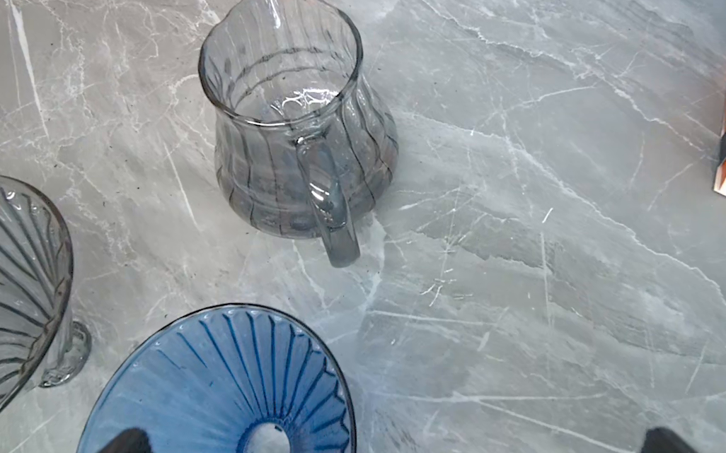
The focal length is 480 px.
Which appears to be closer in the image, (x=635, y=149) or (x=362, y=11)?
(x=635, y=149)

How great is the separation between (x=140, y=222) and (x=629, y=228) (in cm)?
29.6

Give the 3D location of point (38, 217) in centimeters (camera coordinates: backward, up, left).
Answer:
(-21.9, 0.5, 13.9)

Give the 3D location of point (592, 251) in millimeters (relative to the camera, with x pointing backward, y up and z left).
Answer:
(-273, -13, -136)

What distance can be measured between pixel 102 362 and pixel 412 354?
0.540 ft

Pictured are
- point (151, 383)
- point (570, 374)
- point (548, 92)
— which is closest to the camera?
point (151, 383)

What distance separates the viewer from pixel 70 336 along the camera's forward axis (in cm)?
26.8

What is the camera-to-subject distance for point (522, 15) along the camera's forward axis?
34.7cm

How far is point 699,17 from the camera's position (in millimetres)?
337

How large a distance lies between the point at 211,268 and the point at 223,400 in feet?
0.264

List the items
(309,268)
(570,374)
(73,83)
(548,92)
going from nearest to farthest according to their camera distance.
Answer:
1. (570,374)
2. (309,268)
3. (548,92)
4. (73,83)

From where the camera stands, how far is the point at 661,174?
289mm

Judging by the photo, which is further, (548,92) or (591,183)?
(548,92)

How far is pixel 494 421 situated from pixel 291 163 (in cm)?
15.8

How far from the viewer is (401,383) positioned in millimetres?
256

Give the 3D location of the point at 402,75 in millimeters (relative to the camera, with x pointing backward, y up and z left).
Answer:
(-332, 102, -29)

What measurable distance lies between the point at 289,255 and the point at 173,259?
67 millimetres

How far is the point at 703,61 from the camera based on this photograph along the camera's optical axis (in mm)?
321

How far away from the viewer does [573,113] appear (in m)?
0.311

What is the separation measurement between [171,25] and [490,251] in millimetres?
284

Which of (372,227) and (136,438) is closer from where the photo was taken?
(136,438)

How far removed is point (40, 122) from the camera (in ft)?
1.101

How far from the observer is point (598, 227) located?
0.279 m
